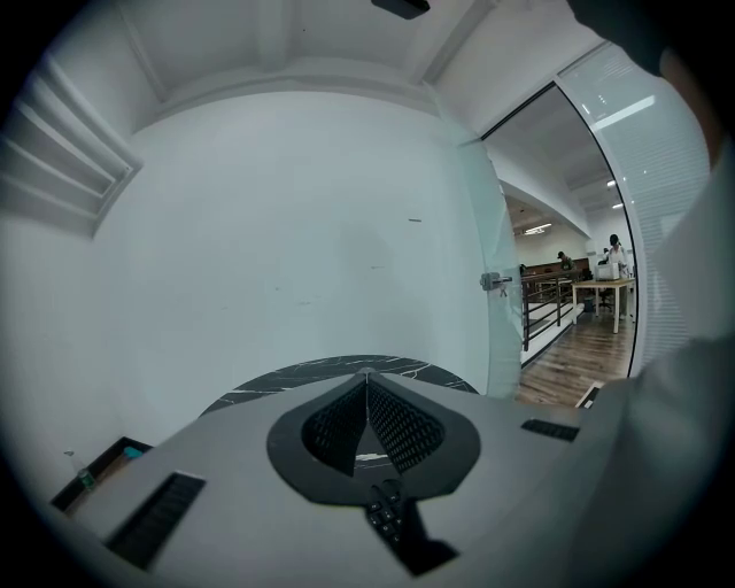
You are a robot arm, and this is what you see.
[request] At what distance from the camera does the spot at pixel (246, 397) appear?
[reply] Roughly 45.5 centimetres.
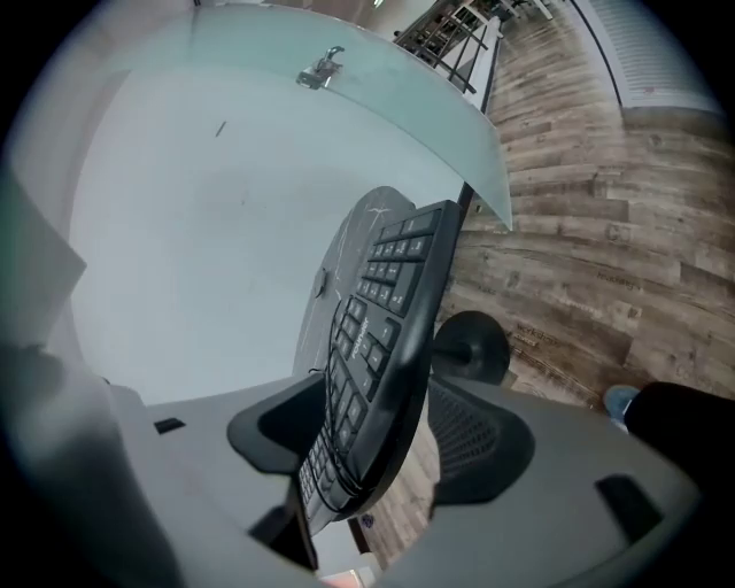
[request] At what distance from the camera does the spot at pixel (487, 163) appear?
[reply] Roughly 65.2 centimetres.
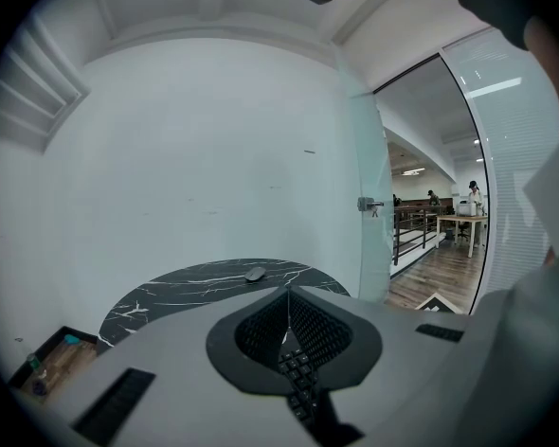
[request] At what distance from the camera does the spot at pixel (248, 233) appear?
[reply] Roughly 85.4 centimetres.
